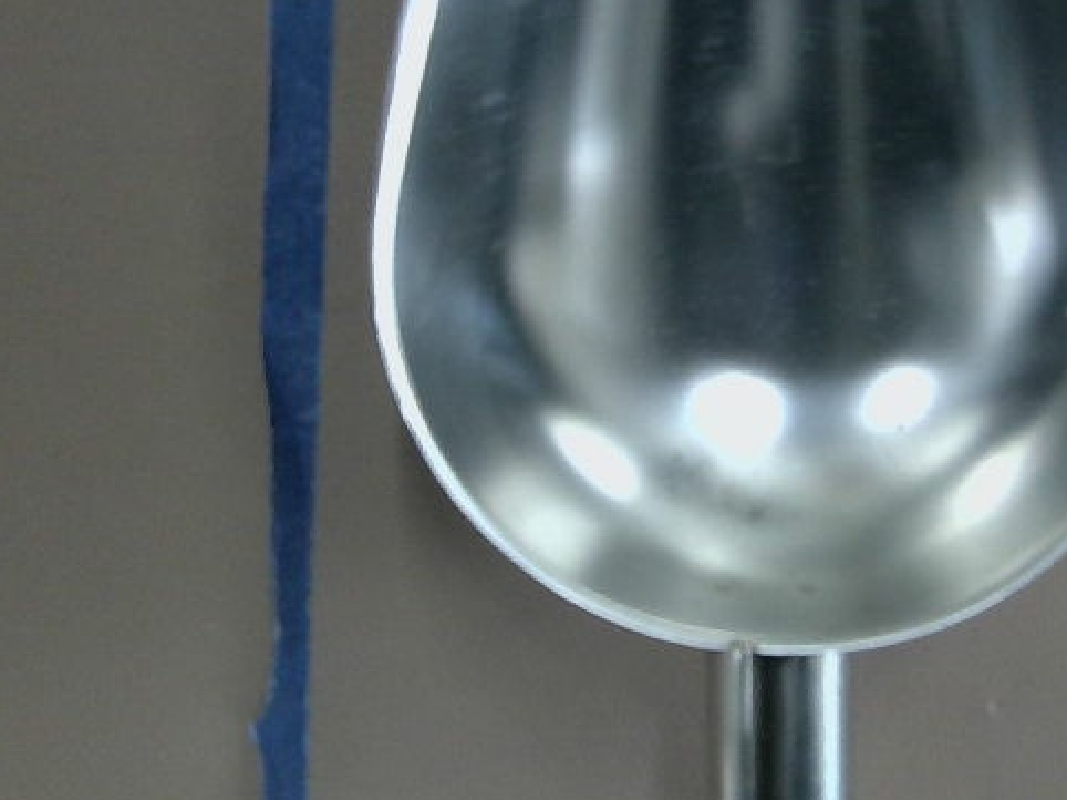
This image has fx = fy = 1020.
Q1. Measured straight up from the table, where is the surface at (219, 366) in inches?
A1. Its height is 0.0 inches.

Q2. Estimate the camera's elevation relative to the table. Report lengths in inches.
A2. The camera is at 6.5 inches.

